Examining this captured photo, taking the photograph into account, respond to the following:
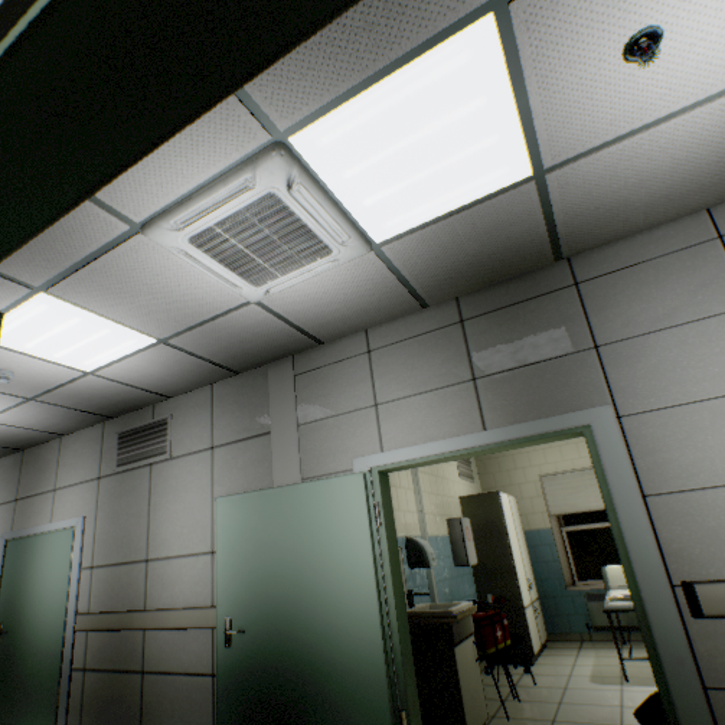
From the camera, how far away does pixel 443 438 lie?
3.47m

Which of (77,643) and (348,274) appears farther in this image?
(77,643)

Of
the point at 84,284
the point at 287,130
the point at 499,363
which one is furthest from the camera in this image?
the point at 499,363

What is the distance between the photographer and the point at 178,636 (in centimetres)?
402

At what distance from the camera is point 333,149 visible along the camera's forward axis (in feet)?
7.54

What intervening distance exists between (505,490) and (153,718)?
597cm

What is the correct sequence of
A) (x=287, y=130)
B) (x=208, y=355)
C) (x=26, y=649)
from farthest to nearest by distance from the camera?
(x=26, y=649)
(x=208, y=355)
(x=287, y=130)

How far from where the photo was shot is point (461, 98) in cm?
216

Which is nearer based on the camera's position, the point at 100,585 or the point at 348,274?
the point at 348,274

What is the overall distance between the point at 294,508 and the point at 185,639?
5.71ft

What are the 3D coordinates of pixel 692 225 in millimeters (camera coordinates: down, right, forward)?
(-861, 2090, 3171)

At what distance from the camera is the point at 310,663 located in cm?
321

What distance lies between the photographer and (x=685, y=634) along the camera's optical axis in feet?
8.28

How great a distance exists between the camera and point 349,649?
3154mm

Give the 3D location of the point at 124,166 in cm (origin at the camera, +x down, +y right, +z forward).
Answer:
(-32, -39, 75)

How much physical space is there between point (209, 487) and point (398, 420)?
6.80 feet

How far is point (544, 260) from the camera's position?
3.44m

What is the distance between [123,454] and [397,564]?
3.51 meters

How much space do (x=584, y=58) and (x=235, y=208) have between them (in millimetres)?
1704

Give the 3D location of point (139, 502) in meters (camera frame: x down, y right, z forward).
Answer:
(1.53, -2.45, 4.78)

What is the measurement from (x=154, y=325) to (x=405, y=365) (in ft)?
6.64

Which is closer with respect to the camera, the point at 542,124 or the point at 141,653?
the point at 542,124

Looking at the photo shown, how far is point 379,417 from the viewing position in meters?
3.76
